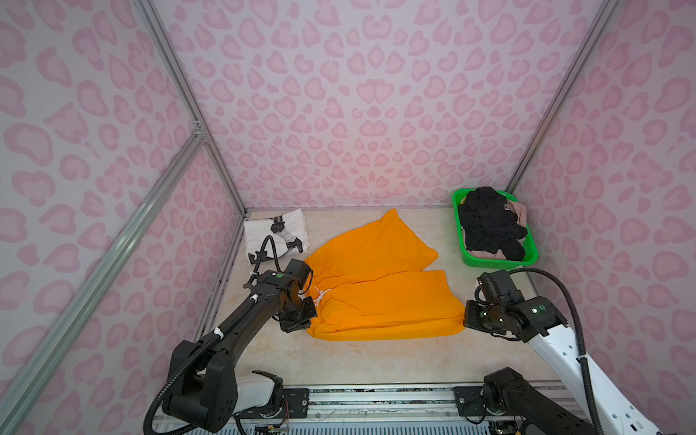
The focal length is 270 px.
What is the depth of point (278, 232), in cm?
111.8
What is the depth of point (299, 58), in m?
0.816
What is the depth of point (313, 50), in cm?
80.2
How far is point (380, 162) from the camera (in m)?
1.092
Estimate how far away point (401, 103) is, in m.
0.920
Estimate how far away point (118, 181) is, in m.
0.649
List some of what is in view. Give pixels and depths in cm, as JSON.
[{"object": "pink beige garment", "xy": [520, 210], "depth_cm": 105.5}, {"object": "black garment in basket", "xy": [489, 227], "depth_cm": 102.0}]
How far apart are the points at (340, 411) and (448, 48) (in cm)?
107.8
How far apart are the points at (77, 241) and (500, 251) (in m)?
1.188
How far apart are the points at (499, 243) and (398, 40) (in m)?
0.753
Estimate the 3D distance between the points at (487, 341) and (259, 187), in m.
1.046
